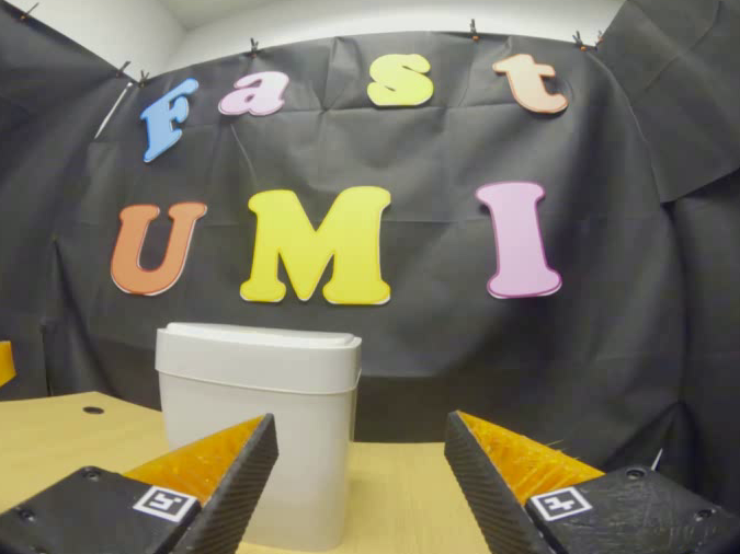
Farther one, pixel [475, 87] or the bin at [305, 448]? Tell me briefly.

Between pixel [475, 87] and the bin at [305, 448], the more distant from the lens is pixel [475, 87].

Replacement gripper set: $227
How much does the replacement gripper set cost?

$227

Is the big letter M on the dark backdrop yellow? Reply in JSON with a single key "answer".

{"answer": "yes"}

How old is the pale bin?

Can't tell from the photo.

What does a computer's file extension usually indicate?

The type of file.

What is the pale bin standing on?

A light wood-coloured tabletop.

